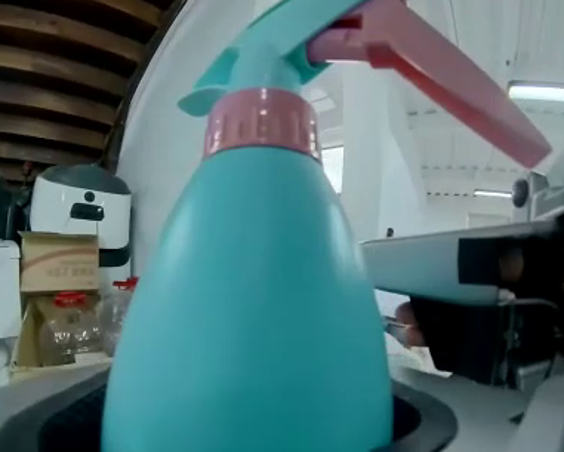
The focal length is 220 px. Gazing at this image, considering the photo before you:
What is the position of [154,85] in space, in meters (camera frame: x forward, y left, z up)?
(1.399, 0.910, 1.109)

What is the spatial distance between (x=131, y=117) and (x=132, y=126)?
0.214 meters

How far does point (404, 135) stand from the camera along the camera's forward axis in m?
2.704

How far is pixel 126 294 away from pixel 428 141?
3736 mm

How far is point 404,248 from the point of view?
0.324 ft

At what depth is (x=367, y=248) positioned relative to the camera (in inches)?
4.46

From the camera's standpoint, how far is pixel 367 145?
1.301m

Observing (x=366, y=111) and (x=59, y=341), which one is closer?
(x=59, y=341)

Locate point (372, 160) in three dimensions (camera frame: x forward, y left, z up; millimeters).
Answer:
(1278, -525, 379)

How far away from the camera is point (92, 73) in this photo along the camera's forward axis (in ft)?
3.505

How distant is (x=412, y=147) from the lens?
298.8 centimetres

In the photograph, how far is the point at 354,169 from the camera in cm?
133.7

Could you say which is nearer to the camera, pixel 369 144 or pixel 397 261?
pixel 397 261

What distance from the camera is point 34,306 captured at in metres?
0.480

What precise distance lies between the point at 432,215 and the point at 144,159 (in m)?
5.471

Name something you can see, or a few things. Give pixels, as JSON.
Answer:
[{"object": "bottle", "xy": [247, 383]}]

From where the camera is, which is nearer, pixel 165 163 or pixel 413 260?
pixel 413 260

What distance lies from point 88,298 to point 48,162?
5.345 ft
